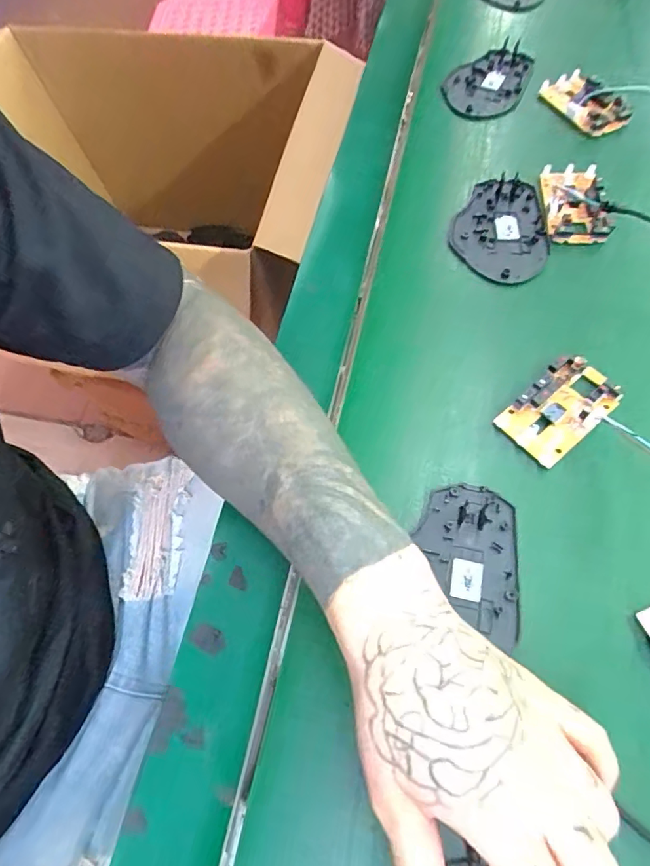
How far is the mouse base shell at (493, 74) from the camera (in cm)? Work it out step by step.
Edge pixels: (450, 110), (534, 60)
True size ≈ 9.7 cm
Size in the image = √((534 - 450)² + (110 - 60)²) = 98 px
Focal length ≈ 510 px
Distance = focal length · true size / size in the image = 510 · 9.7 / 98 = 50.5 cm
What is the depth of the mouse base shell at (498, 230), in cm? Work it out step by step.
Edge pixels: (504, 174), (504, 285)
True size ≈ 8.9 cm
Size in the image = 285 - 174 = 111 px
Distance = focal length · true size / size in the image = 510 · 8.9 / 111 = 40.9 cm
